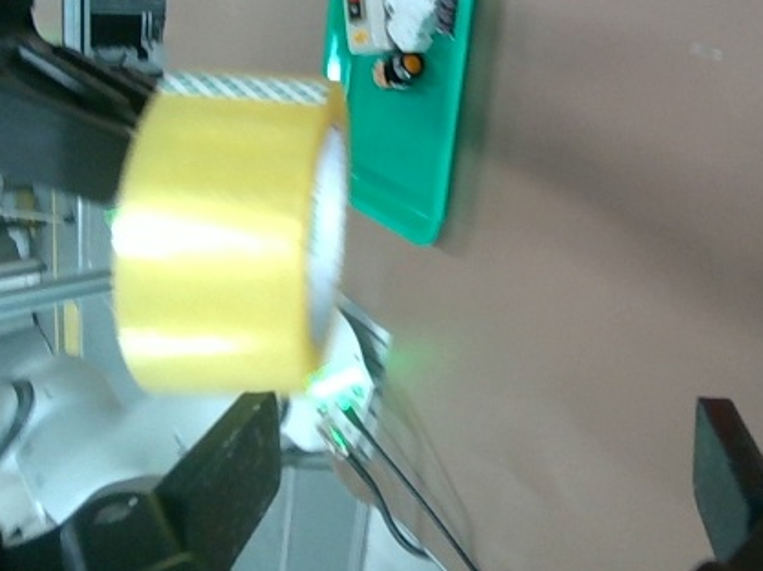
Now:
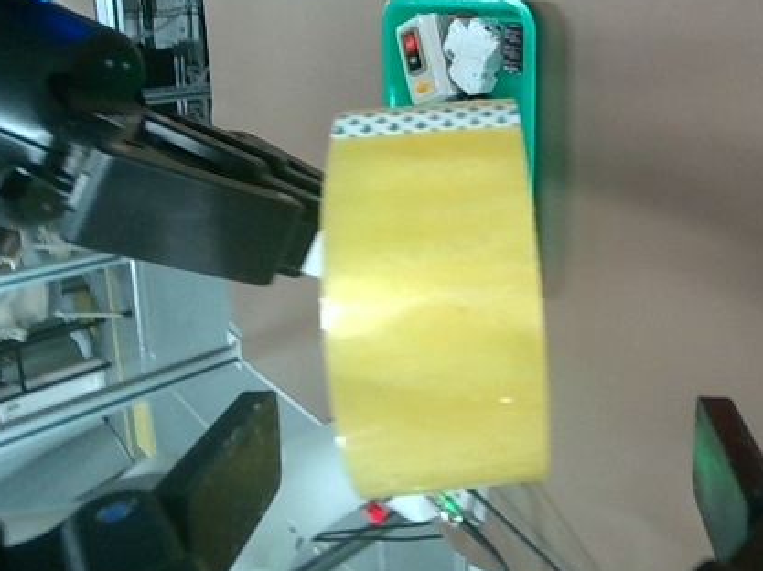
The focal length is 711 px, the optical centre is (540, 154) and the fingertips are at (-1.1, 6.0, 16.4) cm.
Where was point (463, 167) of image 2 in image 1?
[262, 133]
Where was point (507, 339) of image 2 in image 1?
[271, 279]
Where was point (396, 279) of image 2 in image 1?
[184, 217]
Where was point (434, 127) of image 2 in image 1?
[251, 97]
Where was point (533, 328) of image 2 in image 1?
[293, 274]
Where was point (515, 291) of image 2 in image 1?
[283, 240]
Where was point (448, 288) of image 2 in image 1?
[227, 231]
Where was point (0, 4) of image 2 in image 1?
out of view
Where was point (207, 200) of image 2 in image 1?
[55, 127]
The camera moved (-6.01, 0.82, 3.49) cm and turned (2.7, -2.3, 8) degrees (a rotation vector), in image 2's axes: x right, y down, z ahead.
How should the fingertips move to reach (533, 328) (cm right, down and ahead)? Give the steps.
In image 1: (293, 274)
Lens distortion: small
Without the rotation = (293, 274) rotated by (-2.7, 2.3, -8) degrees = (343, 338)
Parallax in x = 343 - 533 = -190 px
Pixels from centre = 343 - 540 = -197 px
Depth = (focal length * move right - pixels from centre * move ahead) / parallax = (711 * (-6.01) - (-197) * 3.49) / (-190) = (-4273.11 - (-687.53)) / (-190) = -3585.58 / (-190) = 18.9 cm
Right of the camera = (x - centre x) * depth / focal length = (533 - 540) * 18.9 / 711 = -0.2 cm
Down from the camera = (y - centre y) * depth / focal length = (328 - 154) * 18.9 / 711 = 4.6 cm
From the fingertips = (right, down, depth) - fingertips = (-0.2, 4.6, 18.9) - (-1.1, 6.0, 16.4) = (0.9, -1.4, 2.5) cm
Would closing now pinch that exact spot? no
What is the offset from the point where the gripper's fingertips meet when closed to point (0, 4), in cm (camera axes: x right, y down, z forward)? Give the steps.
In image 1: out of view, so can't triangulate
Depth by eye ~ 23.8 cm
Right of the camera ~ -18.3 cm
Down from the camera ~ -5.1 cm
From the fingertips = (right, down, depth) - fingertips = (-18.3, -5.1, 23.8) - (-1.1, 6.0, 16.4) = (-17.2, -11.1, 7.4) cm
Would closing now pinch that exact spot? no
